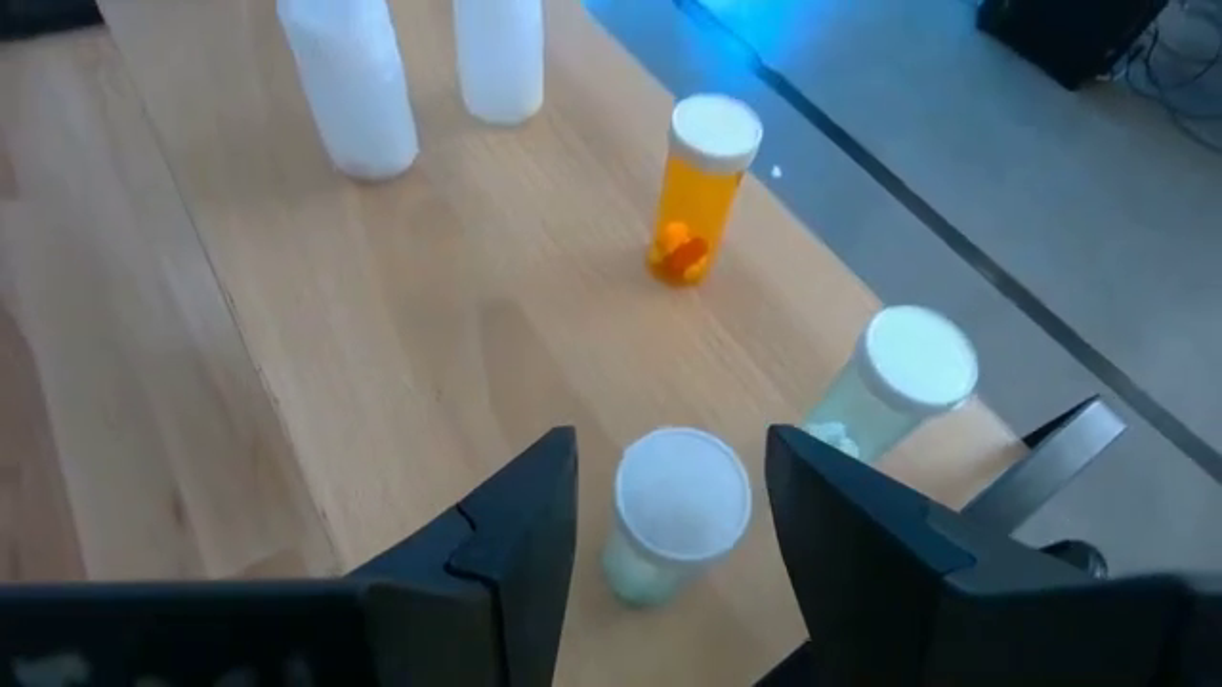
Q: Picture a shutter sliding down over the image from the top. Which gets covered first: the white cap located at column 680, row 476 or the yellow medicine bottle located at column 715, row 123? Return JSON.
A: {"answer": "the yellow medicine bottle"}
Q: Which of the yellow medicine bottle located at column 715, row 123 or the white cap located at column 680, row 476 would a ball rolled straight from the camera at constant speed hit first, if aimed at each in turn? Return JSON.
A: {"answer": "the white cap"}
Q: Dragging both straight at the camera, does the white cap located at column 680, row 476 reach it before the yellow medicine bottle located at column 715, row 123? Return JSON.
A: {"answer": "yes"}
